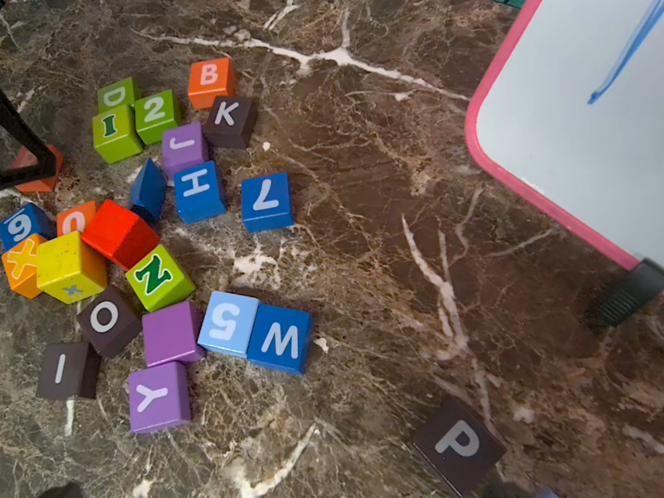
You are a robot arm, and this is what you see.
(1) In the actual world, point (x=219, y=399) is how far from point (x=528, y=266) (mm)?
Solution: 181 mm
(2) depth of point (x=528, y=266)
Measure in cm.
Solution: 23.7 cm
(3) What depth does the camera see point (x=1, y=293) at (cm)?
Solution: 25.7 cm
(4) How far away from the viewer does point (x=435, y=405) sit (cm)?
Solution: 21.1 cm
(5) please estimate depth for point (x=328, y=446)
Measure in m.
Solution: 0.205 m
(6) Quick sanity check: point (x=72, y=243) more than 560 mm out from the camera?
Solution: Nope
